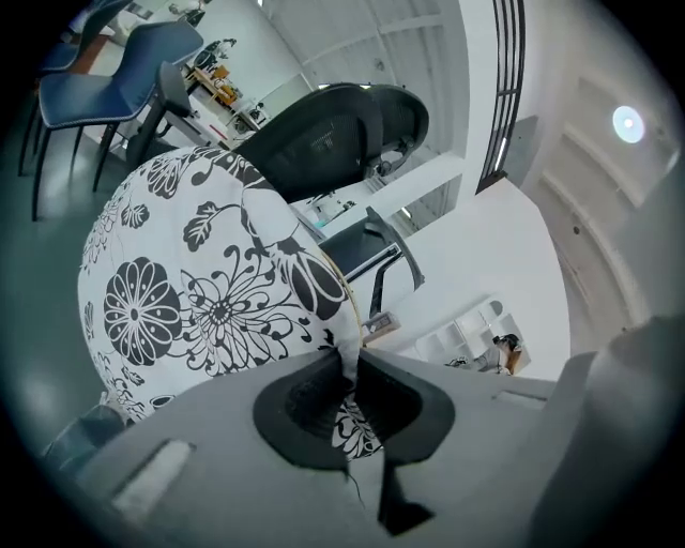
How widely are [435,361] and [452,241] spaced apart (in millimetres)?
1626

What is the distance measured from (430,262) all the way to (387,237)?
4.575 ft

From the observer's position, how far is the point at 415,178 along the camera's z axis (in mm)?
1528

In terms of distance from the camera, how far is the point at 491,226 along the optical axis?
185.6 cm

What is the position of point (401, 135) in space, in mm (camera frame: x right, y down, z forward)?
(142, -338, 320)

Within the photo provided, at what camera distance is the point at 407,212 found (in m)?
4.204

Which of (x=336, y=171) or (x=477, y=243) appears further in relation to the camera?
(x=477, y=243)

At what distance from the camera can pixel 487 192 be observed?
6.622ft

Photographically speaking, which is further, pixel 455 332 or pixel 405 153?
pixel 455 332

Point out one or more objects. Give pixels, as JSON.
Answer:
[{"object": "cushion", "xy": [192, 288]}]

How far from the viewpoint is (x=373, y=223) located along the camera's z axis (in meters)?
1.066

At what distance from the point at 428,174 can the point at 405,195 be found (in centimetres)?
37.9

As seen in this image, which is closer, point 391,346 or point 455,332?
point 455,332

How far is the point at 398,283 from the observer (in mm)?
1032

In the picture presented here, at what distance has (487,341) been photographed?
139.2 centimetres

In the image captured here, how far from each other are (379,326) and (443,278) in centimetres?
115.9

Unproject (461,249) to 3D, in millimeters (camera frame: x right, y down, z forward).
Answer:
(1631, -291, 1957)

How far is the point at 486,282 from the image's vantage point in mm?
1689
